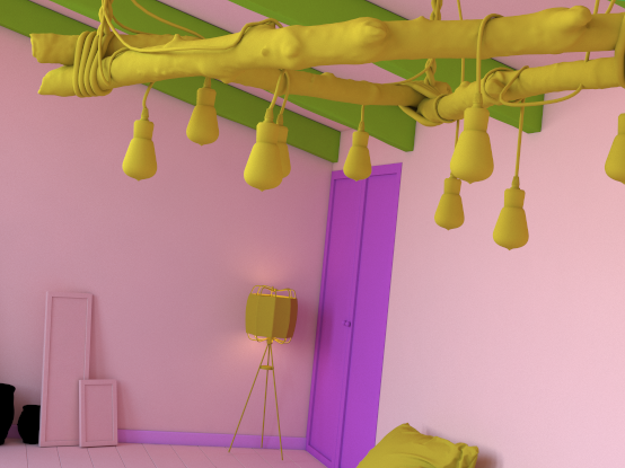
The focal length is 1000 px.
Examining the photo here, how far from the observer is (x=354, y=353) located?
326 inches

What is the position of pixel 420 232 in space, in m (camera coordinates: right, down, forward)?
(0.77, -0.01, 7.20)

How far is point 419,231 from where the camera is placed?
722 centimetres

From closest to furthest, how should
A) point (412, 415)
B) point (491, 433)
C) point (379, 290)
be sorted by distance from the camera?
point (491, 433)
point (412, 415)
point (379, 290)

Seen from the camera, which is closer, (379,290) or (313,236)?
(379,290)

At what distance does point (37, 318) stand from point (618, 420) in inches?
208

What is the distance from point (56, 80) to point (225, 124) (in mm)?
5933

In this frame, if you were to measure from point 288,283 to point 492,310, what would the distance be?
11.0 feet

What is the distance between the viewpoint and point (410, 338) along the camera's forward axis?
7.19m

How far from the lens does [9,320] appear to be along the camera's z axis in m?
8.41

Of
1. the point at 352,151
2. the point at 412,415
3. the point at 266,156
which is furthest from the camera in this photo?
the point at 412,415

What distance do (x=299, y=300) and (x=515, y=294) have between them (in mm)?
3599

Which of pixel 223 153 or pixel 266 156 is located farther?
pixel 223 153

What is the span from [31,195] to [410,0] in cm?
446

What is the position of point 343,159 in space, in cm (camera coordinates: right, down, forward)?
(28, -67, 897)

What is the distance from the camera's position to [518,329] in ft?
18.9

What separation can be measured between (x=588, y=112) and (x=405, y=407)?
9.06 ft

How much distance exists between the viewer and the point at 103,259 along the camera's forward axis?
8.64 metres

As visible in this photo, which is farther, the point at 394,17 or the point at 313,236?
the point at 313,236

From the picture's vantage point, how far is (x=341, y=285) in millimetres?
8758

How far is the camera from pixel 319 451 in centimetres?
888

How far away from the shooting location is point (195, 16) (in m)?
6.93

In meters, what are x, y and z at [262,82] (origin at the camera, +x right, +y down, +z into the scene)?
(-0.16, -0.49, 3.22)
